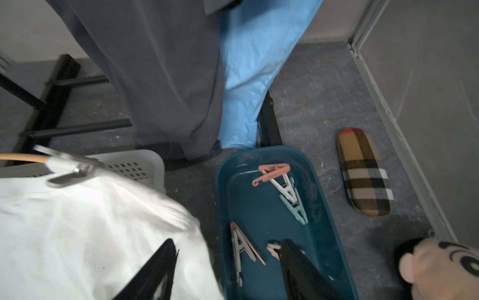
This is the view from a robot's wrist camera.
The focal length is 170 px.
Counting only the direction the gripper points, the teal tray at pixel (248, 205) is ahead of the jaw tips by 176 millimeters.
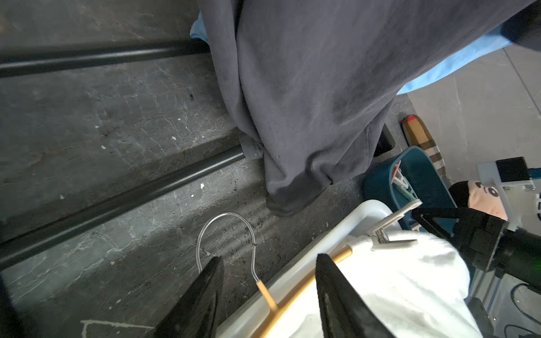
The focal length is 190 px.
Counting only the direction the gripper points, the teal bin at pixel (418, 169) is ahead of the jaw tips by 288 millimeters.
